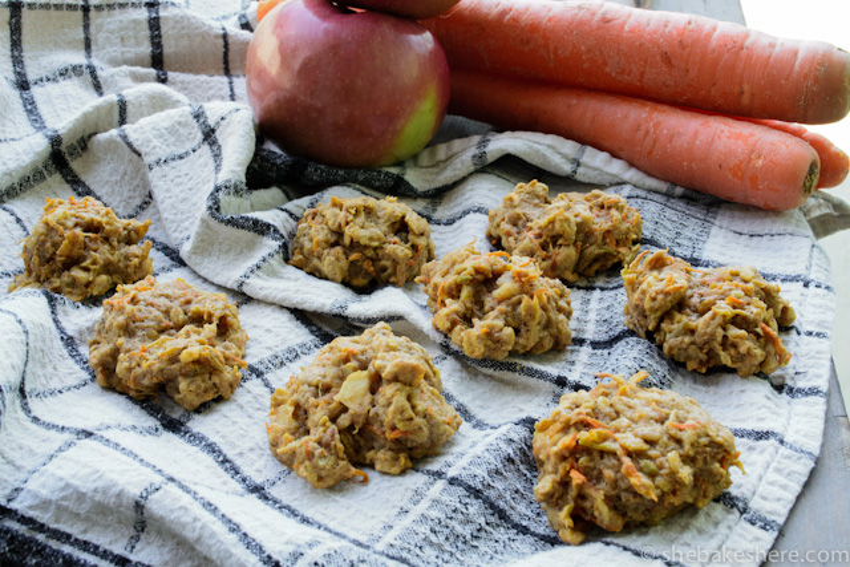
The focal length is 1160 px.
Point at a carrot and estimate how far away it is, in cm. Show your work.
Pixel: (651, 138)
Endpoints: (452, 85), (816, 181)
Size in pixels = √((816 - 452)² + (181 - 85)²) = 376 px
Physical size ≈ 15.1 cm
Distance = focal length × physical size / size in pixels = 1160 × 15.1 / 376 = 46.6 cm
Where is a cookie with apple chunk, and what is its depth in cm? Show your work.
Pixel: (360, 409)
Endpoints: (268, 442), (441, 381)
Size in pixels = √((441 - 268)² + (442 - 381)²) = 183 px
Physical size ≈ 5.3 cm
Distance = focal length × physical size / size in pixels = 1160 × 5.3 / 183 = 33.6 cm
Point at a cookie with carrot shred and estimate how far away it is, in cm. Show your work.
Pixel: (628, 458)
Endpoints: (538, 472), (732, 440)
Size in pixels = √((732 - 538)² + (472 - 440)²) = 197 px
Physical size ≈ 5.4 cm
Distance = focal length × physical size / size in pixels = 1160 × 5.4 / 197 = 31.8 cm
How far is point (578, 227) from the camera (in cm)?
41.4
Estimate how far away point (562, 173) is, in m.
0.476
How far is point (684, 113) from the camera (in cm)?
47.1
